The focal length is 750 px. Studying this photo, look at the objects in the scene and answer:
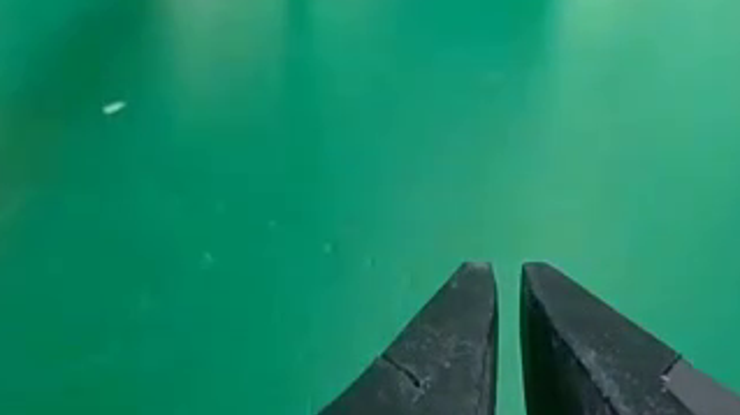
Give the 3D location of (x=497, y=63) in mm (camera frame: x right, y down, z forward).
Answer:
(51, -57, 289)

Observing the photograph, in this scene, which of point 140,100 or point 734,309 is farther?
point 140,100

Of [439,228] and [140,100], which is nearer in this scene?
[439,228]

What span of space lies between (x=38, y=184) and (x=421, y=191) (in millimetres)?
121

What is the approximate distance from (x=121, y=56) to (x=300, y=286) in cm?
13.5

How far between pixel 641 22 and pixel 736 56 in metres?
0.042

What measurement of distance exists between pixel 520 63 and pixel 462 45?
1.00 inches

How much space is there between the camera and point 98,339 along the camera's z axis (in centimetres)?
20.7

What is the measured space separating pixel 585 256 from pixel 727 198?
0.187ft

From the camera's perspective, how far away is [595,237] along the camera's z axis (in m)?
0.227

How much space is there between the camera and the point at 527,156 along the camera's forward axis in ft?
0.829

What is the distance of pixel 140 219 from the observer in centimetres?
23.6

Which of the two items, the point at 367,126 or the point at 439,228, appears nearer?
the point at 439,228

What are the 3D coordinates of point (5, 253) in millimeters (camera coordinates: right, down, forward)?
(-104, 13, 228)

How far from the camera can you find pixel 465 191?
0.242 metres

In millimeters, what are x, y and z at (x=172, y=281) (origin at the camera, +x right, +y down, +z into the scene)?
(-55, 21, 219)

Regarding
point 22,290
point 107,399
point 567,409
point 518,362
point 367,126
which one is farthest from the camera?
point 367,126

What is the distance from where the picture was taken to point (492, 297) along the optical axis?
0.306ft

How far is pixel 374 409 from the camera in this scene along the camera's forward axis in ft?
0.216

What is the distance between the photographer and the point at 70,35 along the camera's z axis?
0.306 metres

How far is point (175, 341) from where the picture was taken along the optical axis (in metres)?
0.206

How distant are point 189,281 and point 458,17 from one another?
0.535 feet

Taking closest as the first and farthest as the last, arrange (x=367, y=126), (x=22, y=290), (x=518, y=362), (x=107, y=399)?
(x=518, y=362), (x=107, y=399), (x=22, y=290), (x=367, y=126)
